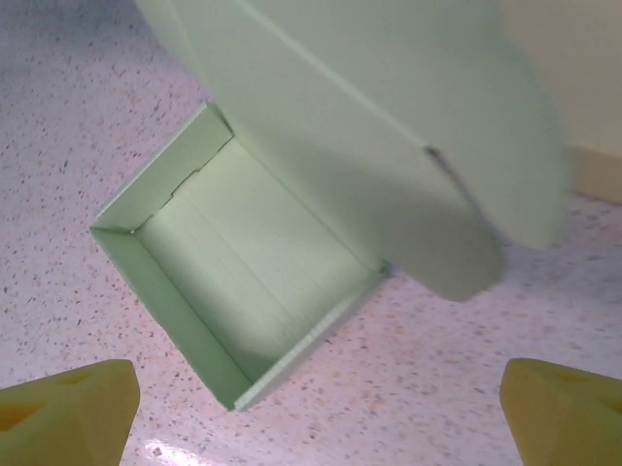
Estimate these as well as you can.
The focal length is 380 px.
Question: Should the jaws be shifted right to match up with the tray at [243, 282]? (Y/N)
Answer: N

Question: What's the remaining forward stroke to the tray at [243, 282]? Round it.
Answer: 5 inches

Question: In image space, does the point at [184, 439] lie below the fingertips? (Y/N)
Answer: Y

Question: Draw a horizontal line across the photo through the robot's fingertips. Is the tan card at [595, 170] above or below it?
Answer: above

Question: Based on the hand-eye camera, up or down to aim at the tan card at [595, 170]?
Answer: up

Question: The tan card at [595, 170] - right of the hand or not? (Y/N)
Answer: Y

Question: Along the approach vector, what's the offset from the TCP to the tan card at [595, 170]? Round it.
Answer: 5 inches

